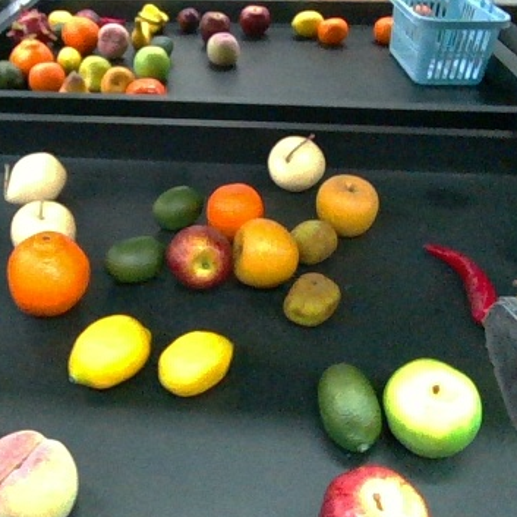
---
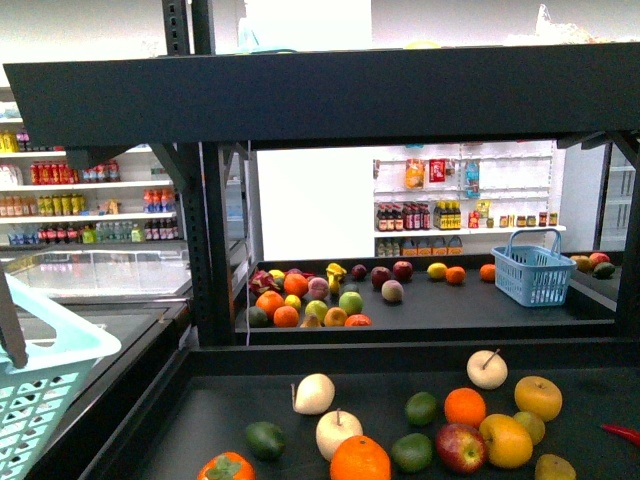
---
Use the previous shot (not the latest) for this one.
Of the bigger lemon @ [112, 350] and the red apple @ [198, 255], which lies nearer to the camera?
the bigger lemon

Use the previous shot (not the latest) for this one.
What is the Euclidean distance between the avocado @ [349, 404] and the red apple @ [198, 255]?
around 256 mm

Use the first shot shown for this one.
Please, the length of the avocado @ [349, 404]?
around 84 mm

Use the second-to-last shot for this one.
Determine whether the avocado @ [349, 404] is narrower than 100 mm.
yes

